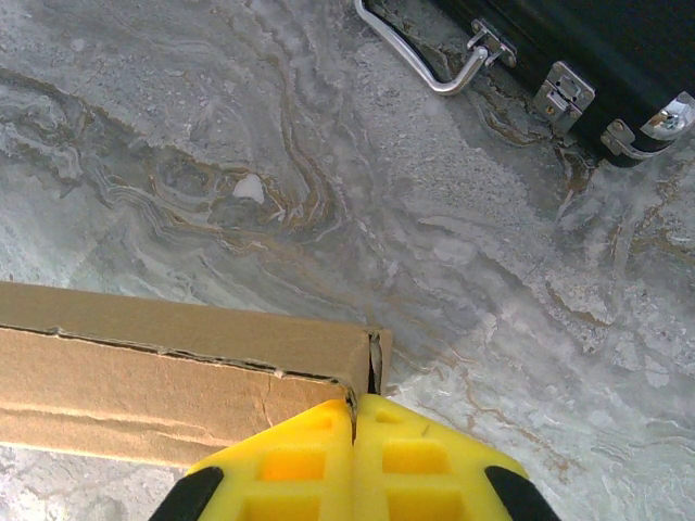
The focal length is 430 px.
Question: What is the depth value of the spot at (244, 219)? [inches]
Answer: I'd estimate 10.6 in.

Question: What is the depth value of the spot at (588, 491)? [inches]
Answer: I'd estimate 8.7 in.

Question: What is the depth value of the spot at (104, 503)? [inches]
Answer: I'd estimate 9.9 in.

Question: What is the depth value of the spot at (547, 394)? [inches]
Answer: I'd estimate 9.1 in.

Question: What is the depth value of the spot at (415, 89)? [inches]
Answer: I'd estimate 10.6 in.

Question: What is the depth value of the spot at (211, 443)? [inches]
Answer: I'd estimate 4.1 in.

